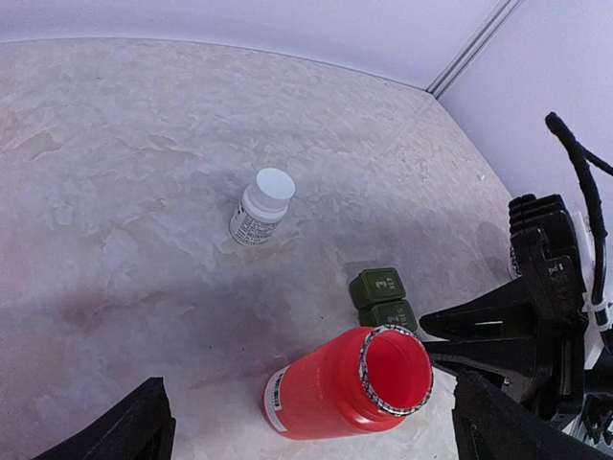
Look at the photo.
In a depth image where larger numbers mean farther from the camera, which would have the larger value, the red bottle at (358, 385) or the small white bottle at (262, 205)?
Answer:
The small white bottle.
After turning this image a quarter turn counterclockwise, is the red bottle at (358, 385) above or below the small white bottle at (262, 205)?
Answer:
Above.
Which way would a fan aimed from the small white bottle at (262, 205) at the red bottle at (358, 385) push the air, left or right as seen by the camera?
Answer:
Right.
